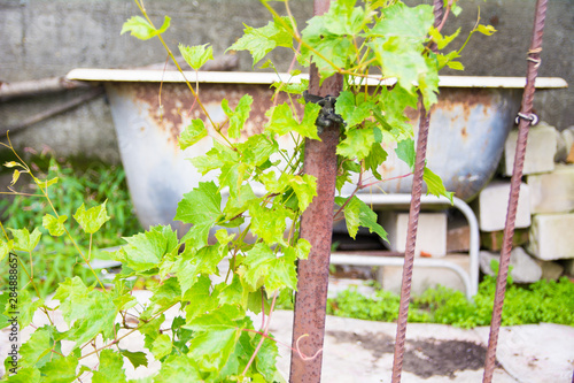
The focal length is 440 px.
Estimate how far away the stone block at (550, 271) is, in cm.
224.8
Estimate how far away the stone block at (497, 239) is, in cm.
220.9
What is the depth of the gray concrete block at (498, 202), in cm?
212.1
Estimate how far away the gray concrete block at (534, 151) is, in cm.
209.0
